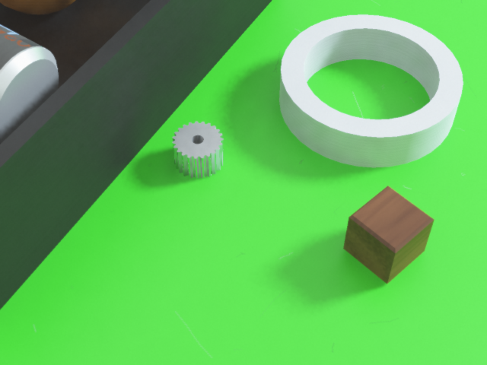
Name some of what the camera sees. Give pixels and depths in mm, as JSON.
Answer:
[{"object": "gear", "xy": [198, 150], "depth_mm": 406}, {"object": "cube", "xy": [387, 233], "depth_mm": 357}]

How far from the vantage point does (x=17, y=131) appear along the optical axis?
335mm

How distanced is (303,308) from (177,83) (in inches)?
5.97

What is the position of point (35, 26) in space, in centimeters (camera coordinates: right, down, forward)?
(-13.2, -9.9, 49.3)

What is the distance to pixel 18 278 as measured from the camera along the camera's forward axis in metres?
0.368

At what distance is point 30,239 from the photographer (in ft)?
1.192

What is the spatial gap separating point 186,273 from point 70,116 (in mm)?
93

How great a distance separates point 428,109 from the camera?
1.364 ft

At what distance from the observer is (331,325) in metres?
0.359

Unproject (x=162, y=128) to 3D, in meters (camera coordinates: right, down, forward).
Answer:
(-0.046, -0.030, 0.440)

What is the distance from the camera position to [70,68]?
0.468m

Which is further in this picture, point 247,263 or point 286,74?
point 286,74

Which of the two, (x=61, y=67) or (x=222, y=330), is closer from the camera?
(x=222, y=330)

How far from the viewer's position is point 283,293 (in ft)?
1.213

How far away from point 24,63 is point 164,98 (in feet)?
0.334

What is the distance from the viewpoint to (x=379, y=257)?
36.4 cm

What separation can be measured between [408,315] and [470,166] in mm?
104

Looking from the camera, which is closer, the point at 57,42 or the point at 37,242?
the point at 37,242
